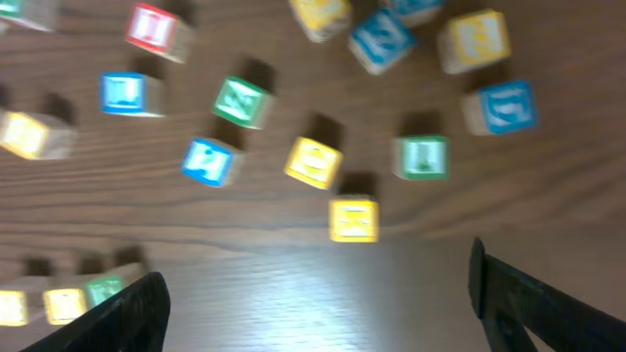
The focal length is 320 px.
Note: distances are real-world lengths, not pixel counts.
Question: Length of the straight line joining point [414, 104] and point [360, 252]?
Answer: 128 millimetres

Question: Give me the range from the camera to point [610, 163].
Answer: 242 millimetres

Question: i need the depth for point [414, 104]
Answer: 251 millimetres

Question: please estimate depth for point [409, 183]
Answer: 257 millimetres

Question: What's the distance from my viewpoint to point [189, 310]?
Answer: 284 millimetres

Question: what is distance of point [360, 252] to the camera
Answer: 265 millimetres

Question: Estimate depth: point [480, 330].
Answer: 261 millimetres

Question: Find the distance between point [20, 180] and the camera.
Answer: 289 millimetres

